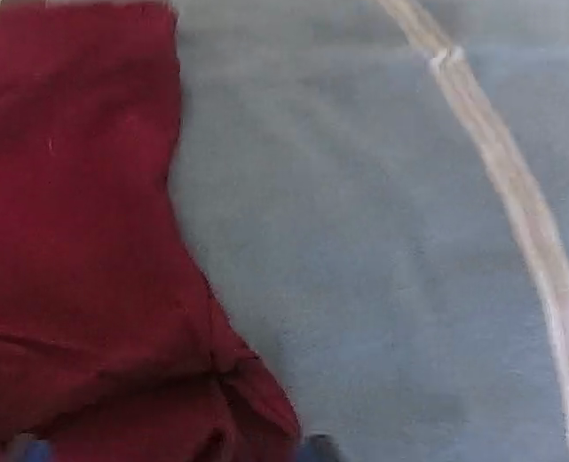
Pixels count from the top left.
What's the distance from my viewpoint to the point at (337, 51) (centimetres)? 29.2 cm
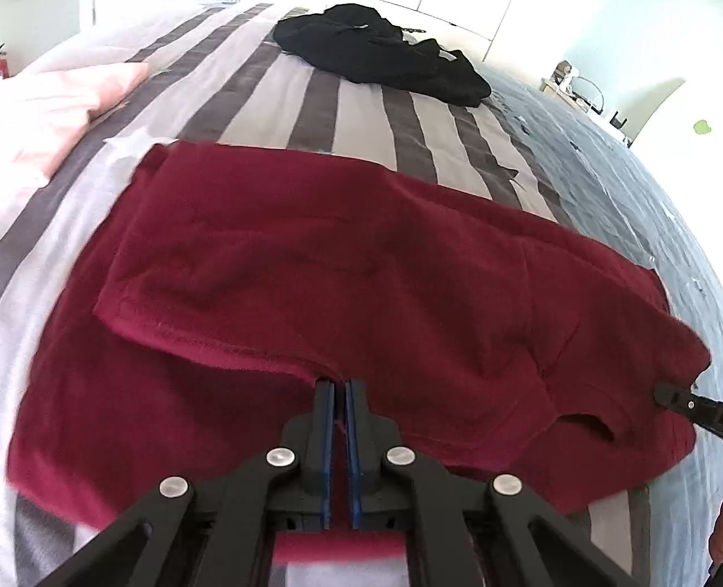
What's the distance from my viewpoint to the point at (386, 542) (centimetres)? 11.7 cm
